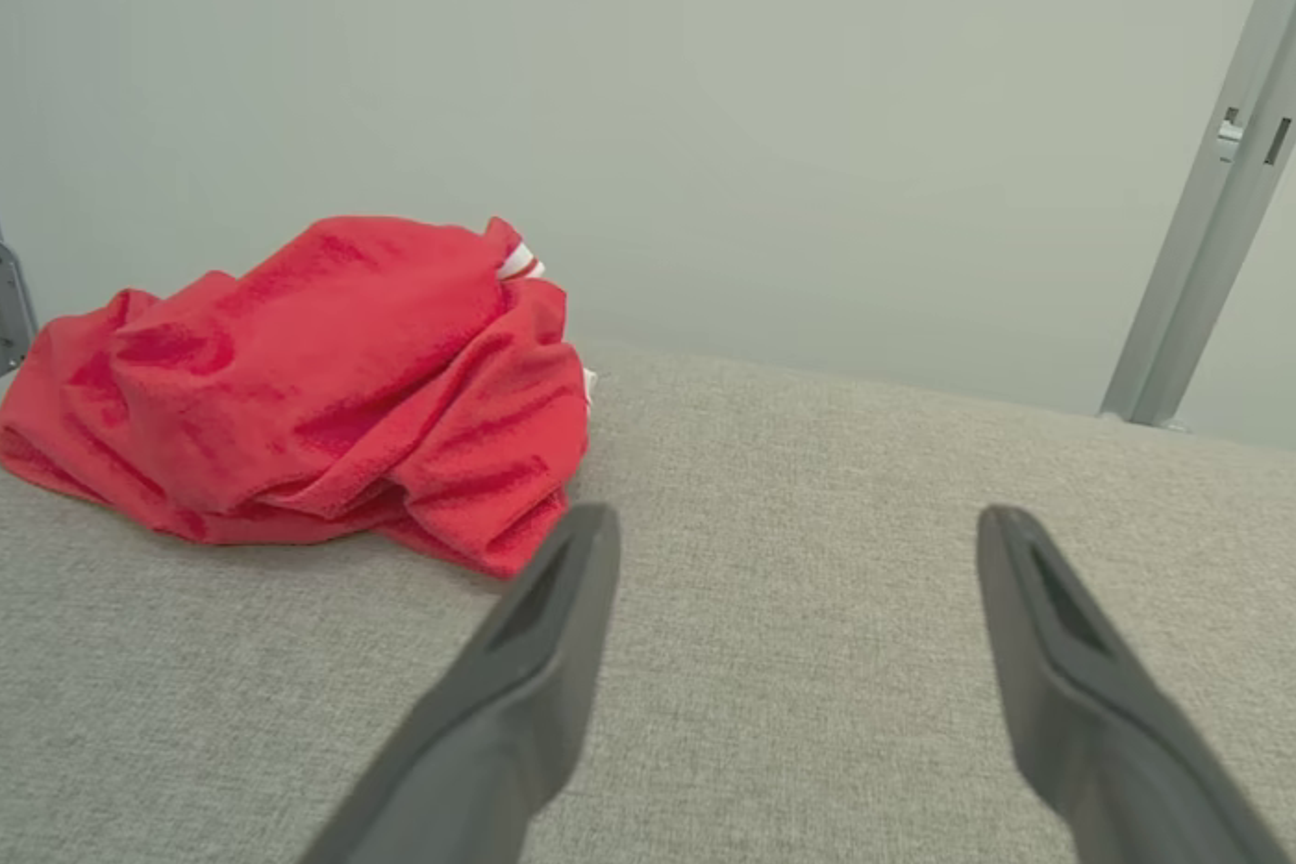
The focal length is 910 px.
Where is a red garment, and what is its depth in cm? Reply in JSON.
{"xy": [306, 387], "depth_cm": 26.4}
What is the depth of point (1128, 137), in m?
0.681
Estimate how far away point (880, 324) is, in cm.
76.5
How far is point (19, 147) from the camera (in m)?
0.703
